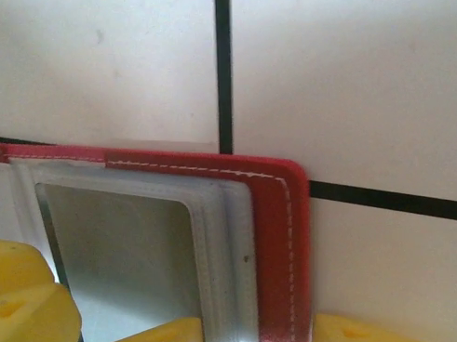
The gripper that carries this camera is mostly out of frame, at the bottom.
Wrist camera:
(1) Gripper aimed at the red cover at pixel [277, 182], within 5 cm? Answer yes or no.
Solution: yes
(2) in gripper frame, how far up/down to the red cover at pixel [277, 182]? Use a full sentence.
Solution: The up/down move of the end effector in its own frame that lines it up with the red cover at pixel [277, 182] is 4.0 cm up.
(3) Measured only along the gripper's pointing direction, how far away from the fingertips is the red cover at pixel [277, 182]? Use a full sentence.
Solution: In the gripper's forward direction, the gap from the tips to the red cover at pixel [277, 182] measures 0.6 cm.
